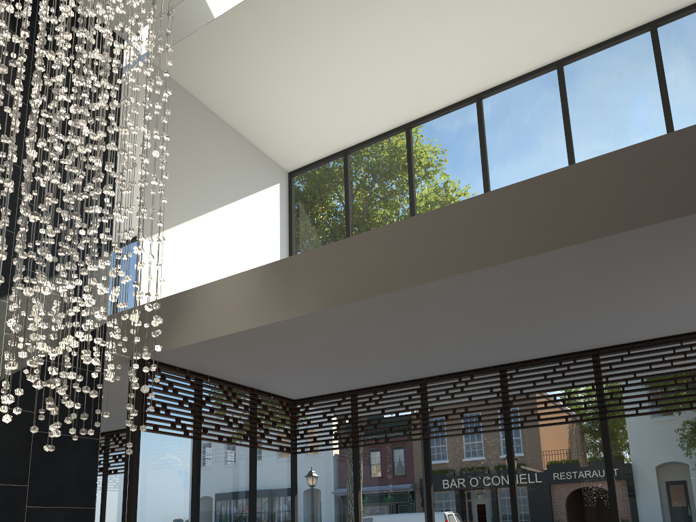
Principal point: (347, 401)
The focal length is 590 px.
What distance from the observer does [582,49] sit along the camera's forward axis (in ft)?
19.5

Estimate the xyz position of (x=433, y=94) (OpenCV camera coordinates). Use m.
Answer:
(0.95, -3.41, 6.51)

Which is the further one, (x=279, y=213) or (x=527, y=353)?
(x=279, y=213)

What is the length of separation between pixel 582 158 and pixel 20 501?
583cm

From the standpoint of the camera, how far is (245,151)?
7.10 m

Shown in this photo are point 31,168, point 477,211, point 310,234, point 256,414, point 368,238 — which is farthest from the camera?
point 310,234

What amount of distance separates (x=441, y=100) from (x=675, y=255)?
13.4 feet

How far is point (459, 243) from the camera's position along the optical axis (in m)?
3.73

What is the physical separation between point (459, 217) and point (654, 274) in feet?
4.29

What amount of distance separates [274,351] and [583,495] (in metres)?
3.05

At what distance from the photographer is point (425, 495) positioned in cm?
606

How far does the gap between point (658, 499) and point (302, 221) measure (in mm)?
5232

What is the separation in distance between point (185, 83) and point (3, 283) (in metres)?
3.27

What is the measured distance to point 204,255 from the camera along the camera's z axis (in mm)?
6217

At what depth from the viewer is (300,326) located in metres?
4.55

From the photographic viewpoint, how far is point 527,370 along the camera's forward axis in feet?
18.8

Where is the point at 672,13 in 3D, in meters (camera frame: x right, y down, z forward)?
(3.07, -3.67, 5.54)

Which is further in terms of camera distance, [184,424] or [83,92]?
[184,424]

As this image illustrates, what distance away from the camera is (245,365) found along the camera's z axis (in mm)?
5561

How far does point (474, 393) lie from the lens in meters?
5.97

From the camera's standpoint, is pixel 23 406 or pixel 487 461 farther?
pixel 487 461

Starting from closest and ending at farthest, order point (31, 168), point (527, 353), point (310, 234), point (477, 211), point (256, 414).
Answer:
1. point (31, 168)
2. point (477, 211)
3. point (527, 353)
4. point (256, 414)
5. point (310, 234)

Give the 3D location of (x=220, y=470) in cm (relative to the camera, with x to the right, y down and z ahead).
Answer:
(-130, 70, 598)
